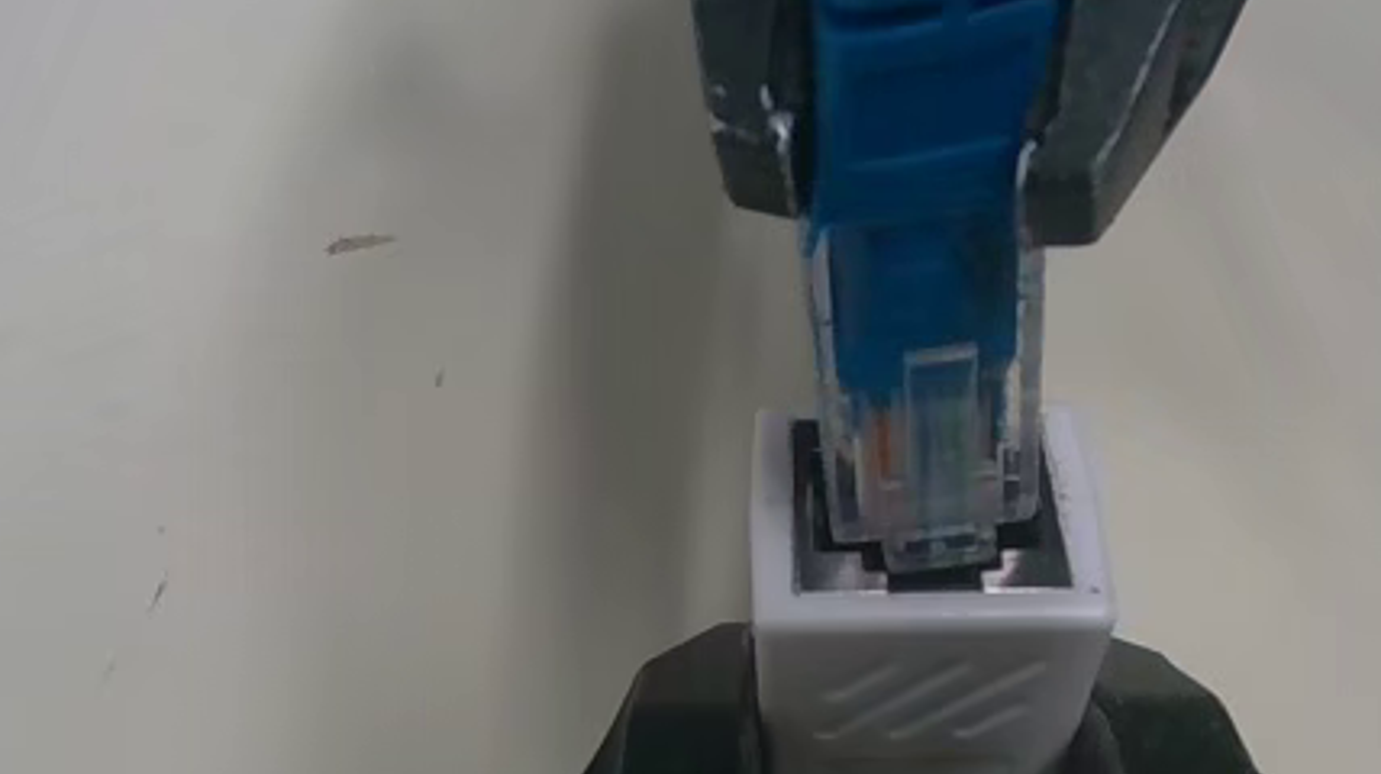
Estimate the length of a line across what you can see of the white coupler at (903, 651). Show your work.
True size ≈ 2.1 cm
Edges: (756, 655), (1107, 647)
Size in the image = √((1107 − 756)² + (655 − 647)²) = 351 px
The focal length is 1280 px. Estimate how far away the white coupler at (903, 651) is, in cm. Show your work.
Depth = focal length × true size / size in the image = 1280 × 2.1 / 351 = 7.7 cm
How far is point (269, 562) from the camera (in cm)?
11.3
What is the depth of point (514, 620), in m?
0.111
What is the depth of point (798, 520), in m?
0.079
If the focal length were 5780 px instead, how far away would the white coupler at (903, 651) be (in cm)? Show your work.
Depth = focal length × true size / size in the image = 5780 × 2.1 / 351 = 34.6 cm
